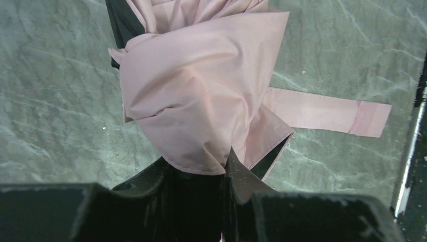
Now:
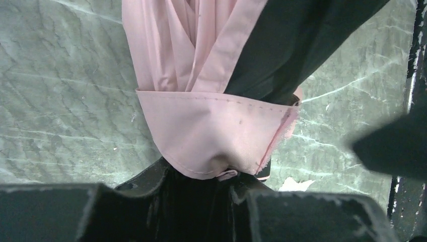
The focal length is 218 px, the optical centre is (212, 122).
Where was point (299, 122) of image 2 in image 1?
[287, 133]
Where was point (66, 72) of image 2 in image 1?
[71, 53]
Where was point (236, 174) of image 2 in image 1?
moved
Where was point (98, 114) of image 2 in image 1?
[94, 94]
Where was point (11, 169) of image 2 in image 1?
[14, 130]
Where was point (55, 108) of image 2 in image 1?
[57, 83]
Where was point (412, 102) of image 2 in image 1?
[419, 133]
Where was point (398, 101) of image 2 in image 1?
[402, 129]
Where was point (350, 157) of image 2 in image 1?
[341, 179]
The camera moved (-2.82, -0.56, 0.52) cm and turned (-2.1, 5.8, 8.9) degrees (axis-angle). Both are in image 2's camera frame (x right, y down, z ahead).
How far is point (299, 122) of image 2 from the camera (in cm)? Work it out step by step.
Same point in image 1: (287, 133)
Lens distortion: small
Corrected for the turn = (287, 133) rotated by (2.1, -5.8, -8.9) degrees = (263, 115)
Disparity in x = 263 - 299 = -36 px
Pixels from centre = 263 - 212 = 51 px
Depth = (focal length · move right - pixels from centre · move ahead) / disparity = (218 · (-2.82) - 51 · 0.52) / (-36) = (-614.76 - 26.52) / (-36) = -641.28 / (-36) = 17.8 cm
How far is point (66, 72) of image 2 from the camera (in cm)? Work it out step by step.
Same point in image 1: (71, 53)
Lens distortion: small
Corrected for the turn = (71, 53) rotated by (2.1, -5.8, -8.9) degrees = (25, 65)
Disparity in x = 25 - 66 = -41 px
Pixels from centre = 25 - 212 = -187 px
Depth = (focal length · move right - pixels from centre · move ahead) / disparity = (218 · (-2.82) - (-187) · 0.52) / (-41) = (-614.76 - (-97.24)) / (-41) = -517.52 / (-41) = 12.6 cm
